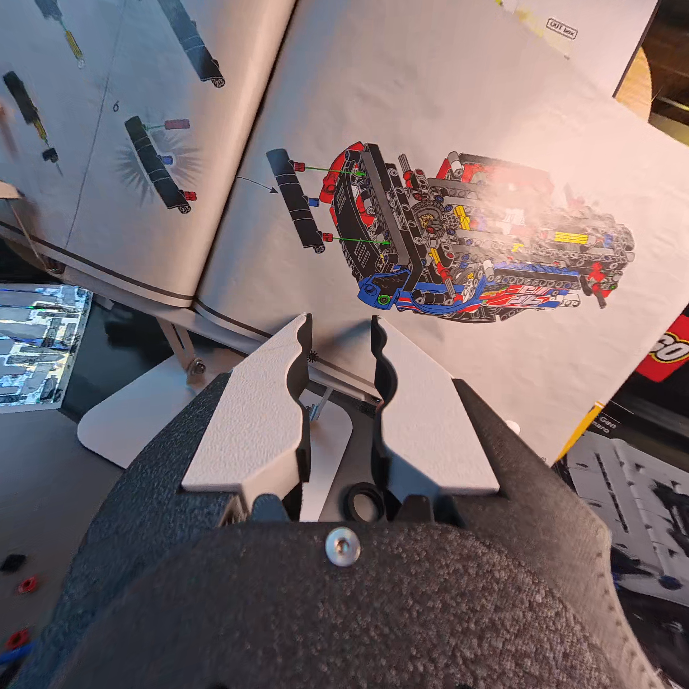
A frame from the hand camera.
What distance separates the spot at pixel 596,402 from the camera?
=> 17.5 cm
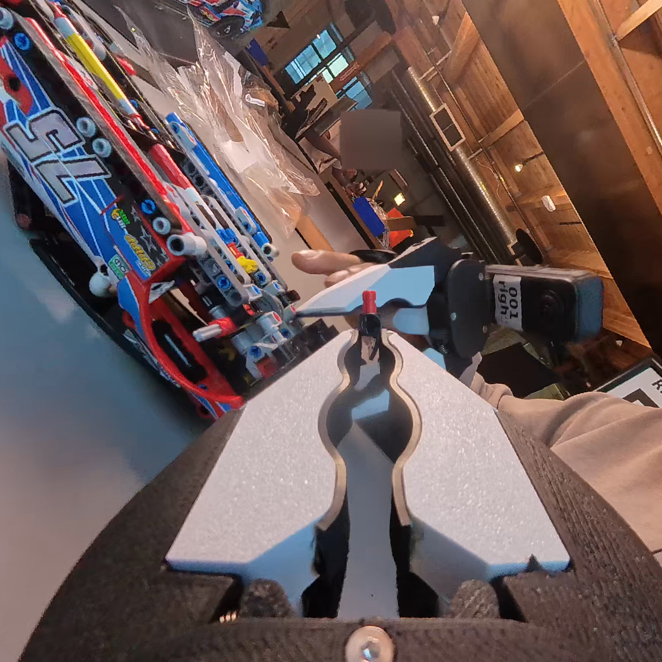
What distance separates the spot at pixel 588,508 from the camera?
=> 6.6 cm
